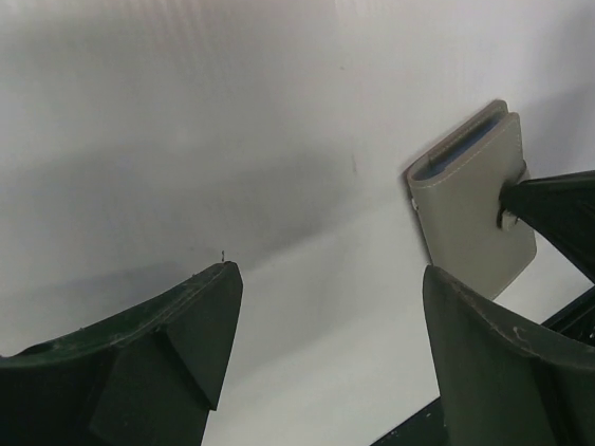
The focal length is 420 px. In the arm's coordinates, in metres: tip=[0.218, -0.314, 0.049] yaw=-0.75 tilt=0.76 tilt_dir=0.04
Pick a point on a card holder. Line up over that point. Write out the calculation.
Card holder: at (476, 239)
Where the gripper would land: (283, 237)
Error right in the picture ≈ 0.106 m
Error up in the picture ≈ -0.020 m
Picture right, in the arm's axes = (cos(yaw), sin(yaw)) = (cos(-0.75), sin(-0.75)) = (0.732, -0.682)
Picture up, in the arm's axes = (-sin(yaw), cos(yaw)) = (0.682, 0.732)
Move = error right × picture right + error up × picture up = 0.106 × (0.732, -0.682) + (-0.020) × (0.682, 0.732) = (0.064, -0.087) m
Goal = tip + move = (0.218, -0.314) + (0.064, -0.087) = (0.282, -0.401) m
Distance to move = √(0.064² + (-0.087)²) = 0.108 m
Lined up before the move (within 0.02 m)? 0.108 ≥ 0.02, so no
